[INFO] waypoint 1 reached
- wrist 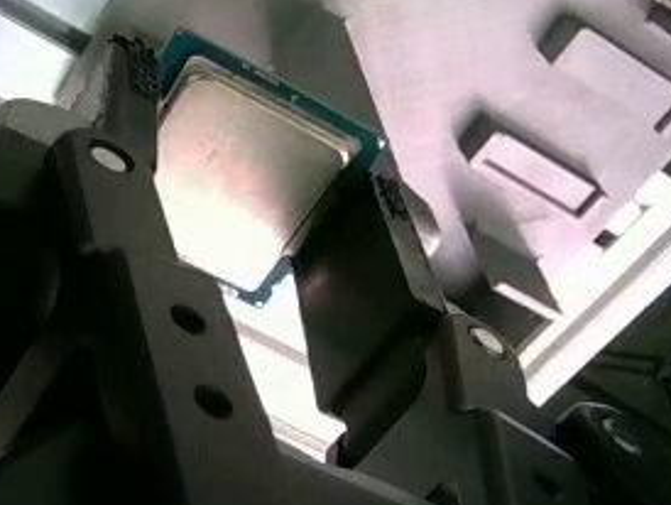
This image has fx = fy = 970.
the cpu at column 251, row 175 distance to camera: 15.4 cm
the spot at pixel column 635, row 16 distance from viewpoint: 36.9 cm
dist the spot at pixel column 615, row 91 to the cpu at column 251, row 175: 25.3 cm
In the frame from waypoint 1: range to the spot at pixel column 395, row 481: 11.3 cm
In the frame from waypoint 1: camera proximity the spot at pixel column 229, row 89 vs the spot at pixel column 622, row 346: the spot at pixel column 229, row 89
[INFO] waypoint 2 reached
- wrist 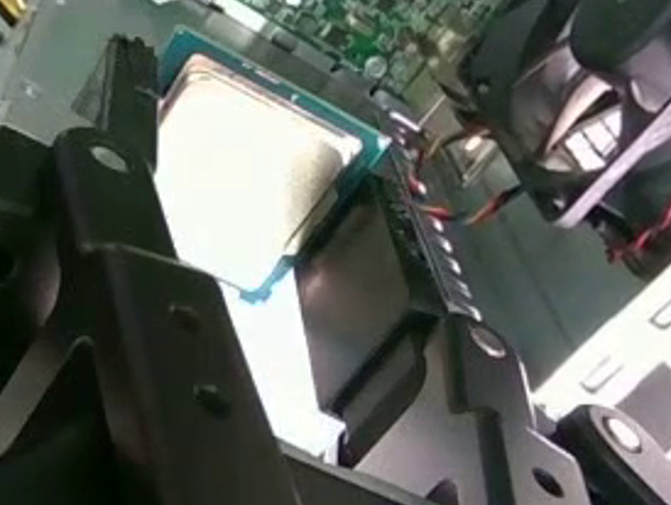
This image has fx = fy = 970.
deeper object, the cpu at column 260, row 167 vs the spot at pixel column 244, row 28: the spot at pixel column 244, row 28
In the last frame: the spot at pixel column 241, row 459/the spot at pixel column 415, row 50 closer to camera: the spot at pixel column 241, row 459
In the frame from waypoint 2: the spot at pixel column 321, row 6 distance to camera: 33.9 cm
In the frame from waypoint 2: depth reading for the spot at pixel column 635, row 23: 24.2 cm
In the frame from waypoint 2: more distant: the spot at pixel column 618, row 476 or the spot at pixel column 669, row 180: the spot at pixel column 669, row 180
